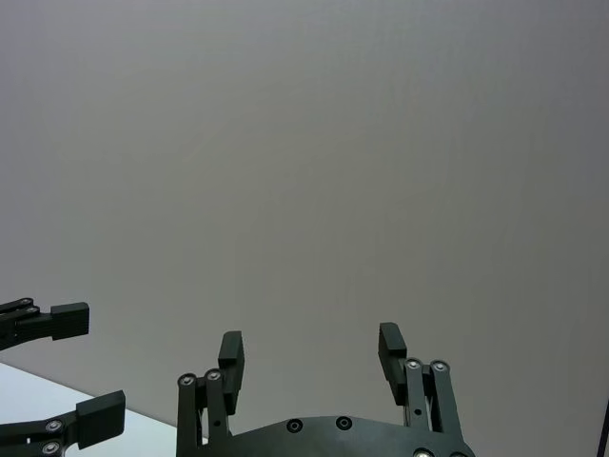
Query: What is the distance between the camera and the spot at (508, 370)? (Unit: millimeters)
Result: 297
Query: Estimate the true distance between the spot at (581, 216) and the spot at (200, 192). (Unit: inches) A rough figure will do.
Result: 13
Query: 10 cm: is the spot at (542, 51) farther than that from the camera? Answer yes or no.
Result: Yes
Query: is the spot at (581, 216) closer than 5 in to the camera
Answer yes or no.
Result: No
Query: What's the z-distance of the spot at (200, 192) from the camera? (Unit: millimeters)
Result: 382
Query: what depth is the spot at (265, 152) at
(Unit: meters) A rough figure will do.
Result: 0.36
